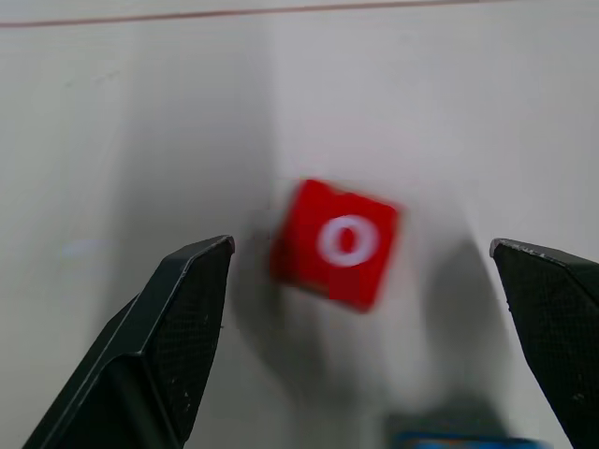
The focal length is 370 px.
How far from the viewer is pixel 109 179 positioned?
123mm

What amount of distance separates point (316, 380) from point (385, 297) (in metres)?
0.03

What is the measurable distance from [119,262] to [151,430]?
0.06 metres

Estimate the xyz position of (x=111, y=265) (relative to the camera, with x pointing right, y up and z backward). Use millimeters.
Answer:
(-55, -12, -111)

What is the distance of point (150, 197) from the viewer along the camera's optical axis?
0.12 metres

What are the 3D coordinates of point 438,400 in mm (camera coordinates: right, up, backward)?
(37, -46, -95)

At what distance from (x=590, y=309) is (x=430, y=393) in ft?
0.15

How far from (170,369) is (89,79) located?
0.407ft

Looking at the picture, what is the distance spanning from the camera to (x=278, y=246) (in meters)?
0.11

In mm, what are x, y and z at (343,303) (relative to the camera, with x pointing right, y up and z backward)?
(13, -22, -101)

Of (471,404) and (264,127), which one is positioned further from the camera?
(264,127)

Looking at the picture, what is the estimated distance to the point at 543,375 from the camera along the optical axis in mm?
77

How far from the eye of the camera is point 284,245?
0.11 m

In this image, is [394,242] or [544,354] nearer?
[544,354]

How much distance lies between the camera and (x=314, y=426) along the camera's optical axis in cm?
9.2

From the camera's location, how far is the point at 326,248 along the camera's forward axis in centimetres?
10.0

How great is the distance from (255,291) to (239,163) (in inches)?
1.75

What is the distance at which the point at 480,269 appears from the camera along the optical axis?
0.11 m

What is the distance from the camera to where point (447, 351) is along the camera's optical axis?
0.326 feet
